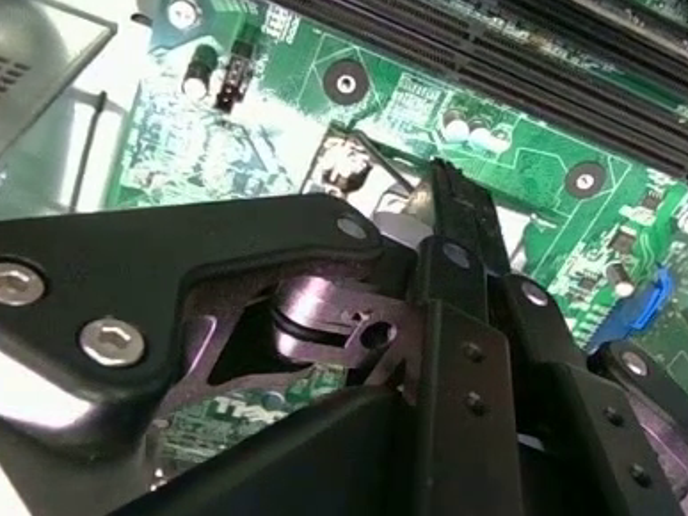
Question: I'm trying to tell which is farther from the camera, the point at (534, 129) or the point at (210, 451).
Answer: The point at (210, 451).

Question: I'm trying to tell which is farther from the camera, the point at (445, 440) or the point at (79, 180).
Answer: The point at (79, 180).

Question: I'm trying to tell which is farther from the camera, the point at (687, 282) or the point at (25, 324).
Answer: The point at (687, 282).

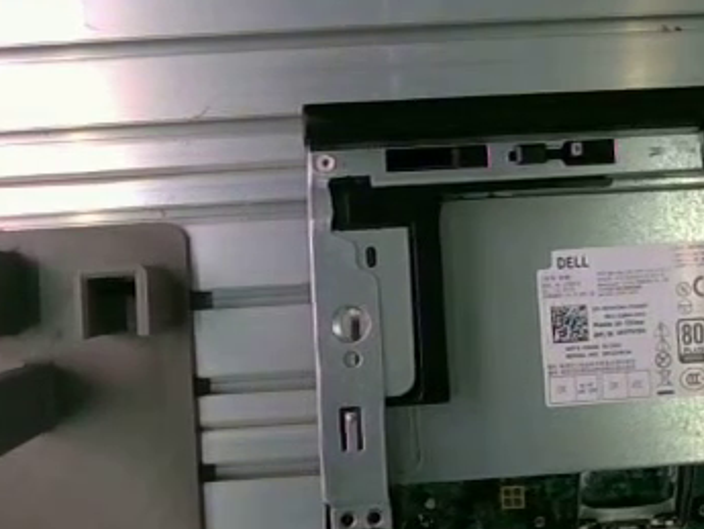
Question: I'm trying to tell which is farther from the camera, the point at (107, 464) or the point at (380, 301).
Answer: The point at (107, 464).

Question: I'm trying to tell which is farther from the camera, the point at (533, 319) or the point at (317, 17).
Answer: The point at (317, 17).

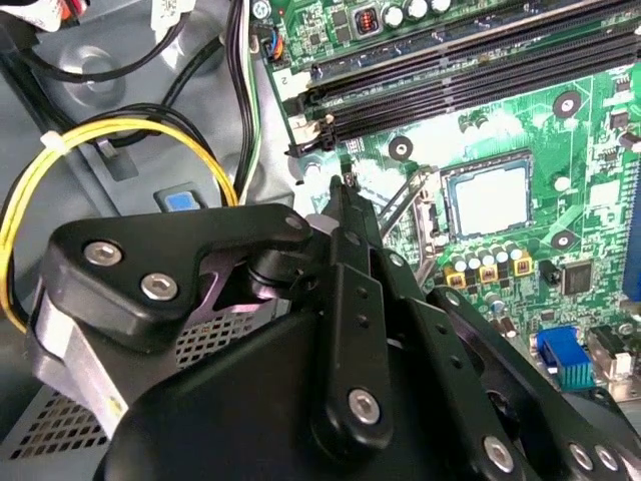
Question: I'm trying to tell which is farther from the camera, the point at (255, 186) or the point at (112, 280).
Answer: The point at (255, 186).

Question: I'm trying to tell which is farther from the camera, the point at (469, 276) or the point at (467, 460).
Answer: The point at (469, 276).

